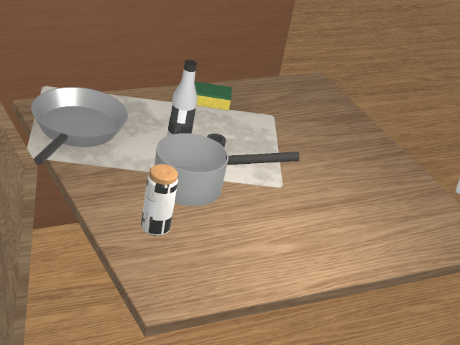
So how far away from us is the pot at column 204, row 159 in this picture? 260 centimetres.
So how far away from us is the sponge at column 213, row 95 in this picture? 286 centimetres.
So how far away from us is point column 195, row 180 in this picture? 244 centimetres.
